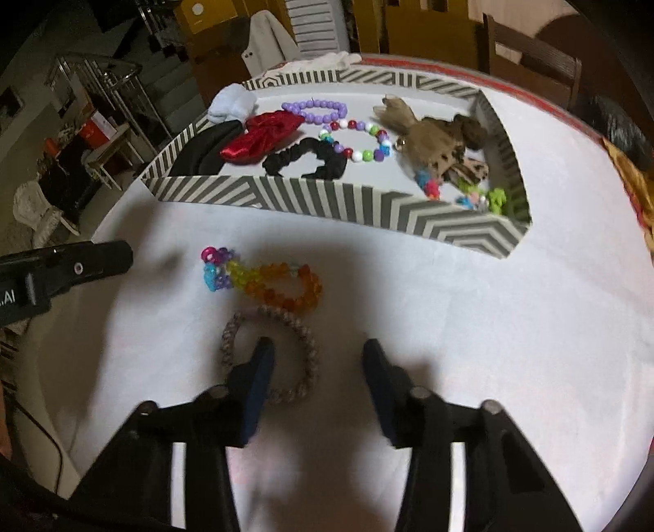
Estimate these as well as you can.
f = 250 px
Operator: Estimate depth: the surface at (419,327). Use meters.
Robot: 0.13 m.
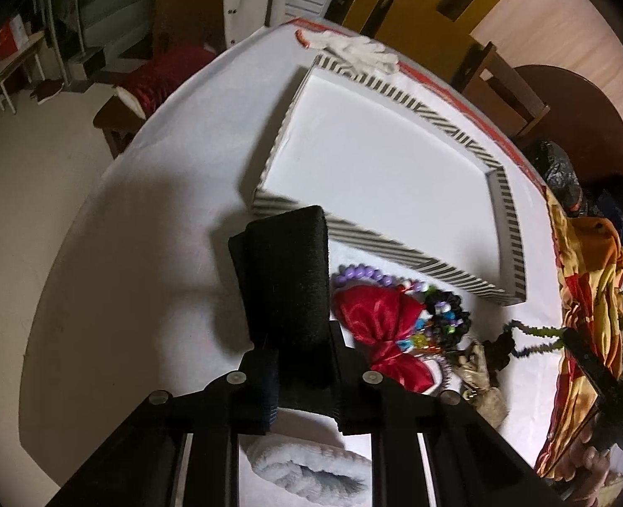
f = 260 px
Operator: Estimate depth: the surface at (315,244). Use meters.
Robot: 0.12 m.
